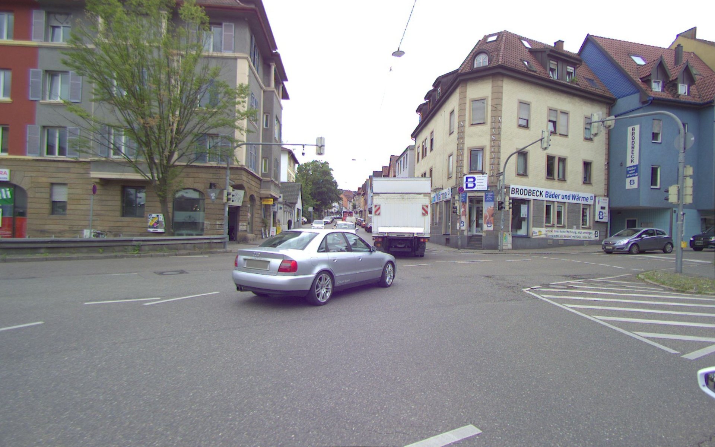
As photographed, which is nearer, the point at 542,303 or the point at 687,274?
the point at 542,303

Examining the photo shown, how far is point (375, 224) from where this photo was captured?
621 inches

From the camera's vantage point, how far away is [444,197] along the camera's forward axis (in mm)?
28052

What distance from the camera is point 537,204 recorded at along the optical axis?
1023 inches

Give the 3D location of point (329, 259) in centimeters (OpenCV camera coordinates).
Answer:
(-58, 60, 692)

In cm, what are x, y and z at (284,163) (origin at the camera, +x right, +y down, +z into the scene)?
(-1236, -984, 6005)

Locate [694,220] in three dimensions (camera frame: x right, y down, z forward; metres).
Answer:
(25.61, -0.42, 28.08)

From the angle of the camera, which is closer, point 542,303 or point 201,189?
point 542,303

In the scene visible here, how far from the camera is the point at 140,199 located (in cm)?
2612

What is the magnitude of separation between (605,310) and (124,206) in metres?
24.7

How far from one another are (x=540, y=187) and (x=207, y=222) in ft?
73.6

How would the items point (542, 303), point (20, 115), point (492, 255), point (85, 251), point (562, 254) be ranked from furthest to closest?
point (20, 115) → point (562, 254) → point (492, 255) → point (85, 251) → point (542, 303)

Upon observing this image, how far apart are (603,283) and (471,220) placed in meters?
16.7

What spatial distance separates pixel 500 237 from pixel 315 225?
87.6 feet

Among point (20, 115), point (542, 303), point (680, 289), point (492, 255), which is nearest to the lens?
point (542, 303)

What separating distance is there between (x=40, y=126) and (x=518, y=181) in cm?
3039

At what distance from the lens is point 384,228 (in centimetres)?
1568

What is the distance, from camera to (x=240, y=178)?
2271 centimetres

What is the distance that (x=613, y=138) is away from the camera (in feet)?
92.0

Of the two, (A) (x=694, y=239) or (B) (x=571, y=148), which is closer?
(A) (x=694, y=239)

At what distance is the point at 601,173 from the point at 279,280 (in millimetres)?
30807

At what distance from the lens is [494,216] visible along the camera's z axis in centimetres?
2433

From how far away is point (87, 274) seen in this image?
363 inches
